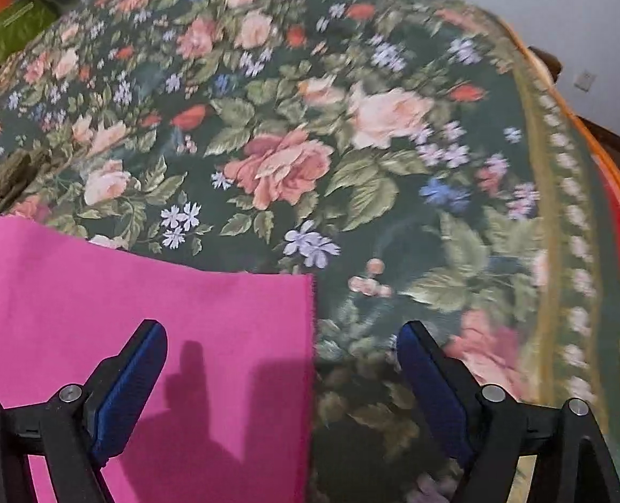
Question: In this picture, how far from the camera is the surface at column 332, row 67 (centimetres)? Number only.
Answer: 22.6

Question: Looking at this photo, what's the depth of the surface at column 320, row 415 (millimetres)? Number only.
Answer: 129

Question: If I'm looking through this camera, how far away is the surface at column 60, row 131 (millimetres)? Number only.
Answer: 275

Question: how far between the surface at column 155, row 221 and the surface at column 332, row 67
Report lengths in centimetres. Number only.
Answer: 17.2

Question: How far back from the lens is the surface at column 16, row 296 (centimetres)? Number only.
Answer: 10.6

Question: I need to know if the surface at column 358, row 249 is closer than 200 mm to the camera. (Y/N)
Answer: Y.

